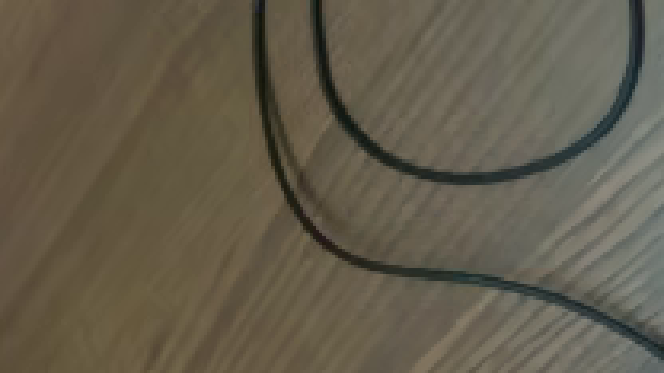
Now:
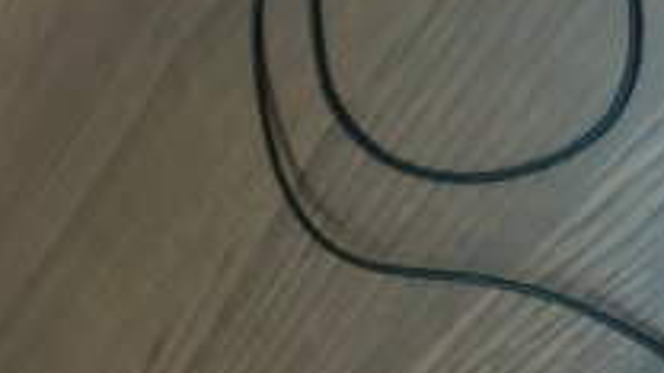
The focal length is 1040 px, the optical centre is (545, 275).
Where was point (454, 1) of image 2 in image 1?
[456, 2]
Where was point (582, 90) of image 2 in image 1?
[583, 92]
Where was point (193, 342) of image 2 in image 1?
[192, 342]
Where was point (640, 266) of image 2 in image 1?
[639, 267]
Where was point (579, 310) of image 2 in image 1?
[579, 311]
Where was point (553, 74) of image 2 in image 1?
[554, 76]
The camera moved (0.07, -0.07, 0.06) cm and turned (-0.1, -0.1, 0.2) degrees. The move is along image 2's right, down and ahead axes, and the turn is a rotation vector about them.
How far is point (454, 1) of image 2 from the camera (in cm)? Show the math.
In image 1: (456, 2)
Lens distortion: small
Corrected for the turn = (456, 2) rotated by (0.1, 0.1, -0.2) degrees = (457, 0)
Disparity in x = 457 - 454 = 3 px, too small to triangulate
Depth by eye ≈ 48.8 cm
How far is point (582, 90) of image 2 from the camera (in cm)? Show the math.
In image 1: (583, 92)
Lens distortion: small
Corrected for the turn = (583, 92) rotated by (0.1, 0.1, -0.2) degrees = (584, 90)
Disparity in x = 584 - 582 = 2 px, too small to triangulate
Depth by eye ≈ 46.4 cm
